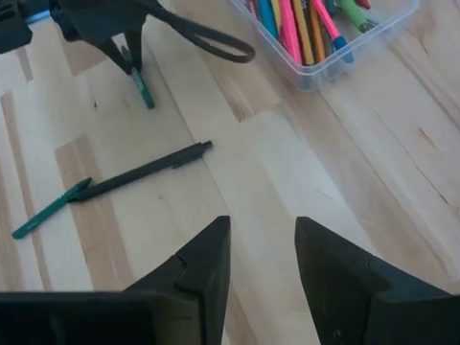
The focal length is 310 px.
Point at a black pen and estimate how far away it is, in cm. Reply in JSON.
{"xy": [189, 153], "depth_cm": 28.7}
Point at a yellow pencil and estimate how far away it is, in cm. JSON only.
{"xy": [308, 54], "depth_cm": 27.9}
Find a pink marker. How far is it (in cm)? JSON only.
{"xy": [288, 28], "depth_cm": 27.9}
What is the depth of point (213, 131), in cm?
29.3
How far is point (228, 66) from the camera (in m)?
0.312
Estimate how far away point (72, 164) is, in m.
0.308
